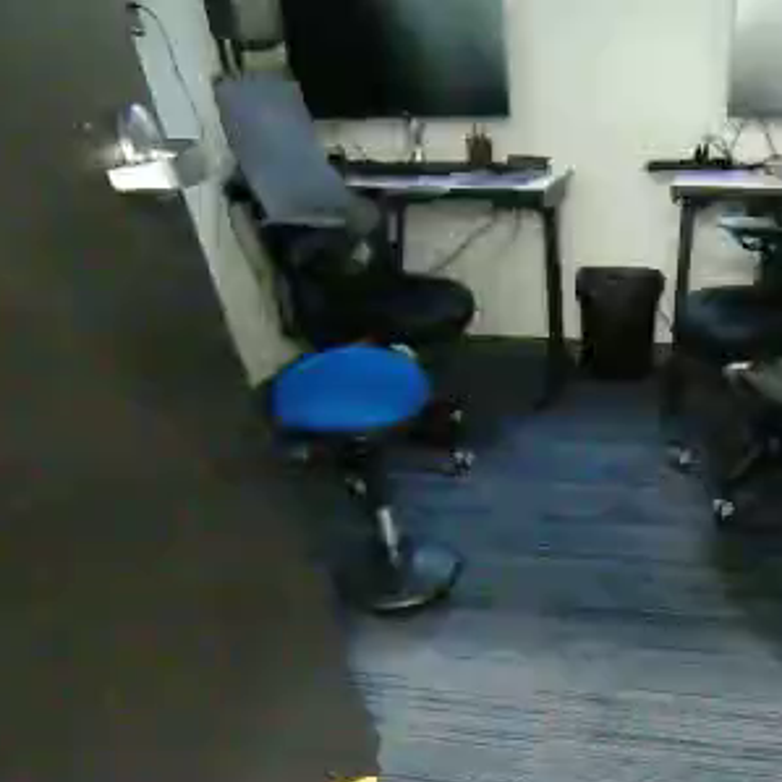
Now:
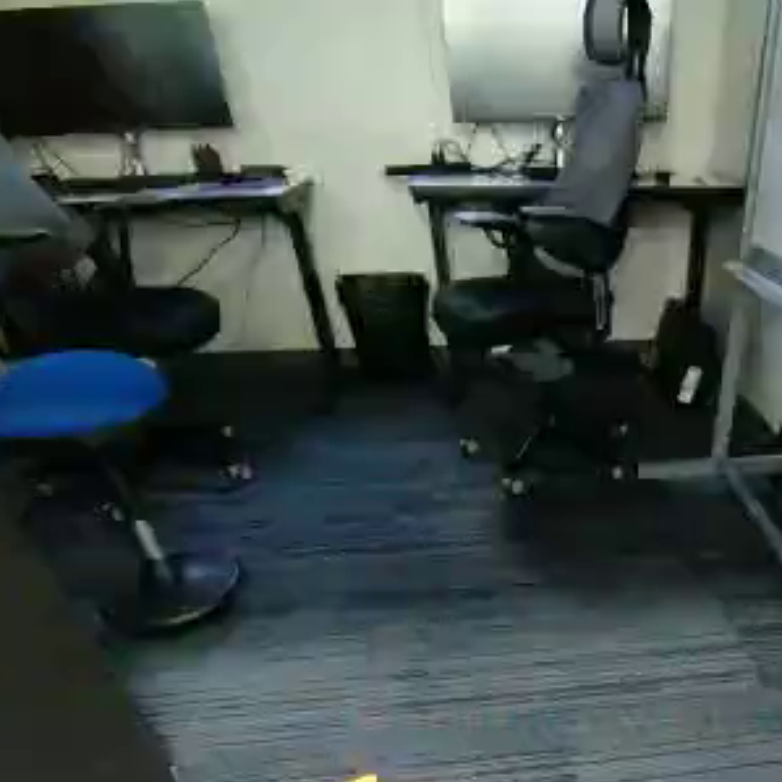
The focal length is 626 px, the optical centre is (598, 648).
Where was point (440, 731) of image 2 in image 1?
[623, 768]
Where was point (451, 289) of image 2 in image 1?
[696, 296]
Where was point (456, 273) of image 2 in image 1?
[698, 274]
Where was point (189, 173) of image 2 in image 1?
[462, 161]
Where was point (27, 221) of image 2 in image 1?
[327, 210]
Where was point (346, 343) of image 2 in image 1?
[573, 334]
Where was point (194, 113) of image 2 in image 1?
[476, 103]
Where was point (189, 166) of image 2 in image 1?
[463, 153]
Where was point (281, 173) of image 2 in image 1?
[545, 164]
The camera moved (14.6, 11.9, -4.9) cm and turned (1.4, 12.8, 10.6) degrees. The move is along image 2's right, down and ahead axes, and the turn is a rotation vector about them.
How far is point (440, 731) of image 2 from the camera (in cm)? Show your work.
In image 1: (623, 768)
Lens distortion: small
Corrected for the turn = (623, 768) rotated by (-1.4, -12.8, -10.6) degrees = (506, 792)
Shift in x = 506 - 440 = 66 px
Pixels from centre = 506 - 598 = -92 px
Depth = (focal length * move right - pixels from centre * move ahead) / shift = (626 * 14.6 - (-92) * (-4.9)) / 66 = (9139.6 - 450.8) / 66 = 8688.8 / 66 = 131.6 cm
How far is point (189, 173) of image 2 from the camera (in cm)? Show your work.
In image 1: (462, 161)
Lens distortion: too large to triangulate
Depth by eye ~ 241.0 cm
